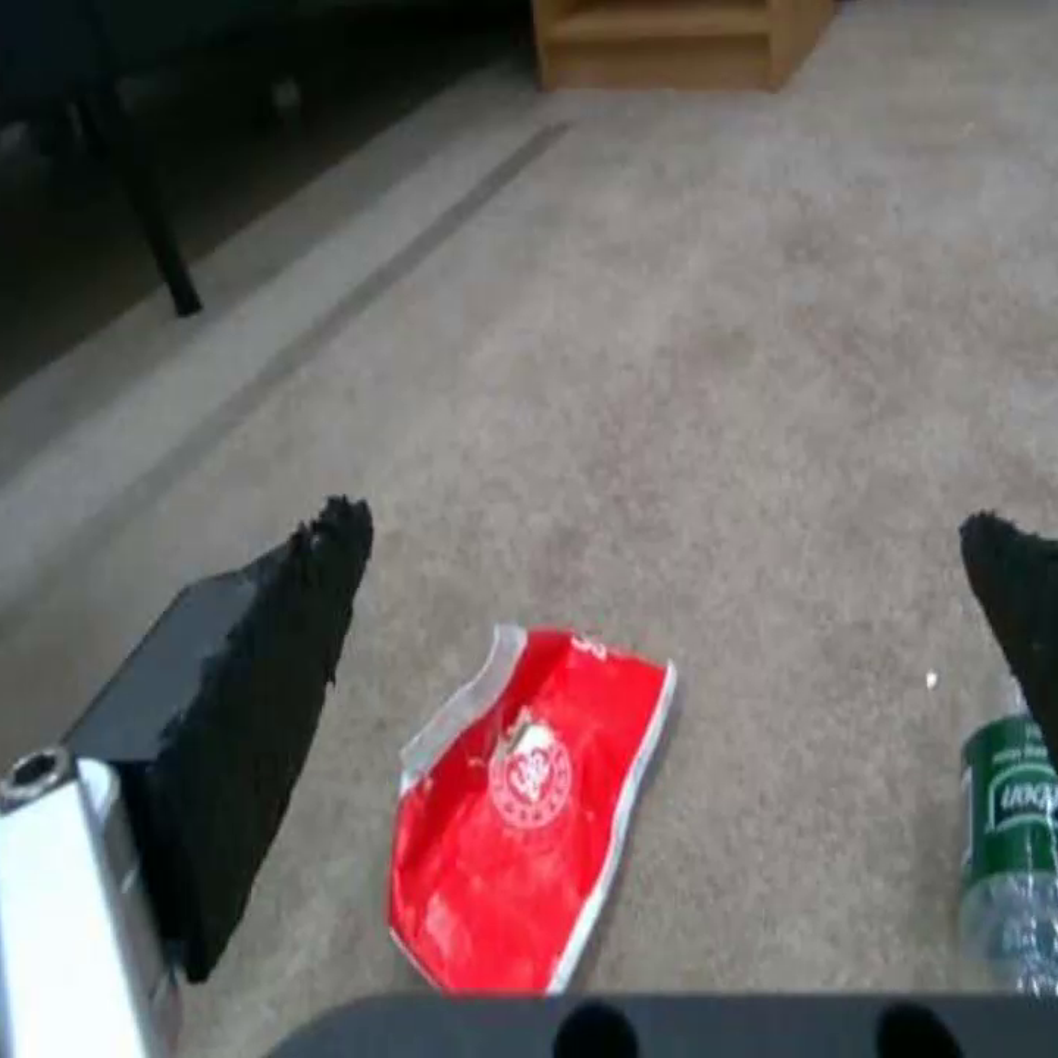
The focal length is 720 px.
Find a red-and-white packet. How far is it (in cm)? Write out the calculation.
Position in the image: (523, 773)
Endpoints: (402, 774), (621, 847)
Size in the image = √((621 − 402)² + (847 − 774)²) = 231 px
True size ≈ 10.0 cm
Depth = focal length × true size / size in the image = 720 × 10.0 / 231 = 31.2 cm
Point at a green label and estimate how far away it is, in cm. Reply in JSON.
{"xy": [1027, 828], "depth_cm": 26.0}
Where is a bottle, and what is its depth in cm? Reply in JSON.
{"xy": [1052, 927], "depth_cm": 24.4}
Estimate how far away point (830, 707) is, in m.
0.372
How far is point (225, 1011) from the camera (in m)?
0.320
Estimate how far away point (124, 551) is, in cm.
54.3
